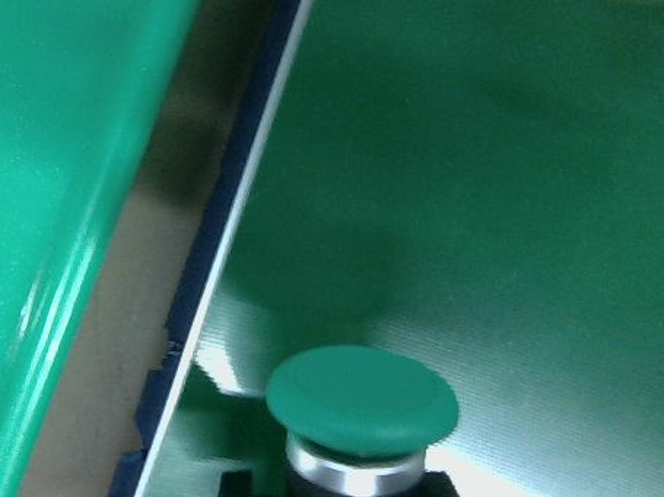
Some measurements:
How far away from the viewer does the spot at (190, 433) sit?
0.170 m, roughly.
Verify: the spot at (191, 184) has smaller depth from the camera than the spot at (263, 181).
no
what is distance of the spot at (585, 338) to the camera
Its depth is about 0.176 m.
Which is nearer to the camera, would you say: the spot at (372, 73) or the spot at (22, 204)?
Closer: the spot at (372, 73)
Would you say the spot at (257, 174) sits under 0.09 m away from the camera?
no
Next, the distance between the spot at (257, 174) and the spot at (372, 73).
Roughly 0.035 m.
